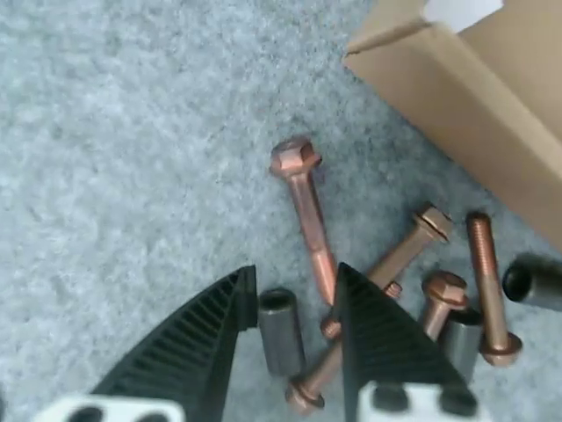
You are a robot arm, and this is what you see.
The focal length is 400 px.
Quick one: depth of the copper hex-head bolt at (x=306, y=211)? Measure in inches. 6.2 inches, roughly.
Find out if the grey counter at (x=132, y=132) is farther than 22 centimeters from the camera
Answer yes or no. no
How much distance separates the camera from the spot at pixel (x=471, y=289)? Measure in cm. It's roughly 19.0 centimeters from the lens.
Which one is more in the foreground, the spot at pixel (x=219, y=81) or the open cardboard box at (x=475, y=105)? It's the open cardboard box at (x=475, y=105).
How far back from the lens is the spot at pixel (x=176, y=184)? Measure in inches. Looks like 6.3 inches.
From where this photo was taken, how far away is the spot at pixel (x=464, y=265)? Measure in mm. That's 186 millimeters.
